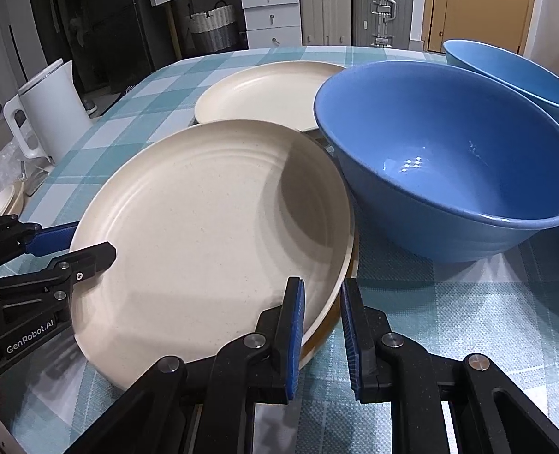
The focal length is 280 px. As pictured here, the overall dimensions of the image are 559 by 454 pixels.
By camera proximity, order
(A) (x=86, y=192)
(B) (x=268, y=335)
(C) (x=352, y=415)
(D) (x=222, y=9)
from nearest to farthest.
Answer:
(B) (x=268, y=335) → (C) (x=352, y=415) → (A) (x=86, y=192) → (D) (x=222, y=9)

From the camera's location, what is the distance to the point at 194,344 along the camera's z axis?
13.6cm

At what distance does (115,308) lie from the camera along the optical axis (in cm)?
15.0

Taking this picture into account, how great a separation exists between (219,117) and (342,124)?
0.201 m

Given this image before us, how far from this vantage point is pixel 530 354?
0.116 m

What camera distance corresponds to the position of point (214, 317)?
14.5 centimetres

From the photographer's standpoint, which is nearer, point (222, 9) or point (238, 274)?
point (238, 274)

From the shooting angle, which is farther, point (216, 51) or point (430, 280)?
point (216, 51)

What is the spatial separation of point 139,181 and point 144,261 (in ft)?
0.232

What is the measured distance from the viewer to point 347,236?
0.437ft

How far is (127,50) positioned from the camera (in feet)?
5.695

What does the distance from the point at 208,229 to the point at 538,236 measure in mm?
267

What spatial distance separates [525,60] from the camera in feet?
0.719

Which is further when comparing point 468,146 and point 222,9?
point 222,9

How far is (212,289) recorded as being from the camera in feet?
0.509

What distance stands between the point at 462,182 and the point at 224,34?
2094 mm

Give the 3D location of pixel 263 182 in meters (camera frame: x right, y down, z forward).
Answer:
(-0.011, -0.030, 0.190)

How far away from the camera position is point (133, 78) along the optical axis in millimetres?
1950

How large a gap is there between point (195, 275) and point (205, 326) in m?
0.032

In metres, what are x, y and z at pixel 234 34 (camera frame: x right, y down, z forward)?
(-0.393, -1.417, 1.739)

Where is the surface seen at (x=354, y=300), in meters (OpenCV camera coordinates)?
(0.025, 0.025, 0.092)

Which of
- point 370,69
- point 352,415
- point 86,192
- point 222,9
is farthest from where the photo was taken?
point 222,9

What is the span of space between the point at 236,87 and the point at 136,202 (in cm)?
25.2
